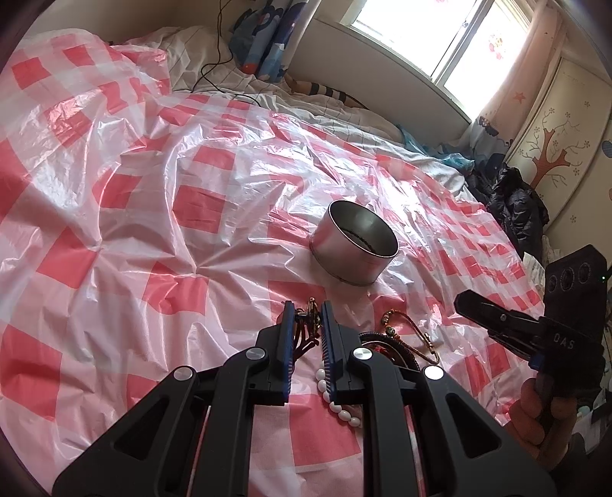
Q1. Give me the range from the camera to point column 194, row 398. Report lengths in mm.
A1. 60

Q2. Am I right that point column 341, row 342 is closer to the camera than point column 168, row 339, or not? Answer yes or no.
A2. yes

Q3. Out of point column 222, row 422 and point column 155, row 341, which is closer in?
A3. point column 222, row 422

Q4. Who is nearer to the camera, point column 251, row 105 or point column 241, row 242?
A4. point column 241, row 242

